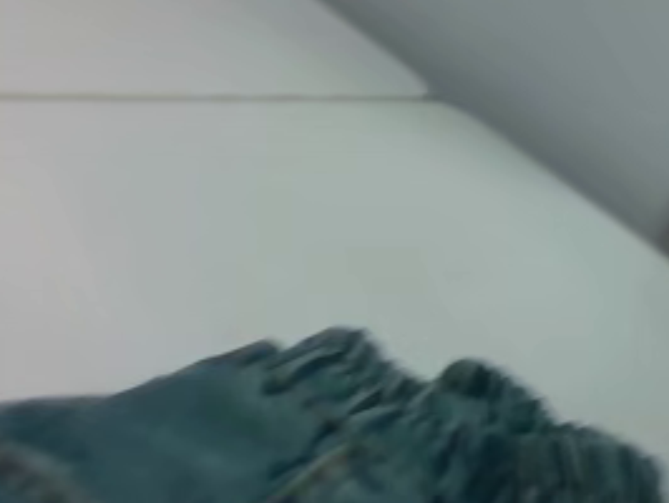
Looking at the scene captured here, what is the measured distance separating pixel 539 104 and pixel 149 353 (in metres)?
0.490

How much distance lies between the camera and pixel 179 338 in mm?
503

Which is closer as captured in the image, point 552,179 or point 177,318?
point 177,318

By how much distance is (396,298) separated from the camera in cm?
61.4

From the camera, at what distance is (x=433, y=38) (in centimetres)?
95.4

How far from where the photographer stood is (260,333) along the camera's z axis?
20.99 inches

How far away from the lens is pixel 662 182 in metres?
0.896

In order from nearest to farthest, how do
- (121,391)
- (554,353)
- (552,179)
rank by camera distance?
(121,391) → (554,353) → (552,179)

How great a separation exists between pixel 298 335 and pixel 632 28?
424 mm

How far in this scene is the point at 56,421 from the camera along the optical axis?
410 mm

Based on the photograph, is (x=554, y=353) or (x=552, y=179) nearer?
(x=554, y=353)

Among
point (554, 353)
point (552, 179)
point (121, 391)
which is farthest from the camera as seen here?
point (552, 179)

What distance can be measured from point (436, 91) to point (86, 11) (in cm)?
29.0

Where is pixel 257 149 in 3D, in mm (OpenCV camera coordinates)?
(-33, -45, 681)

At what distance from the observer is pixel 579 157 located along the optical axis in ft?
3.011

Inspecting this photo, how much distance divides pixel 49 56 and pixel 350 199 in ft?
0.458

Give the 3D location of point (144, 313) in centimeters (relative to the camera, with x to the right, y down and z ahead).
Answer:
(-6.1, 2.0, 50.8)

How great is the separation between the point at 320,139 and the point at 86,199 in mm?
194

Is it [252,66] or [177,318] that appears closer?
[177,318]

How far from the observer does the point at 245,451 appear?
1.422ft

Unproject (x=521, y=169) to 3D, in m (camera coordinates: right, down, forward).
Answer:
(0.103, -0.046, 0.845)

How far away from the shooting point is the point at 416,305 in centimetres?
61.6

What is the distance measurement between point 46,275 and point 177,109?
193mm
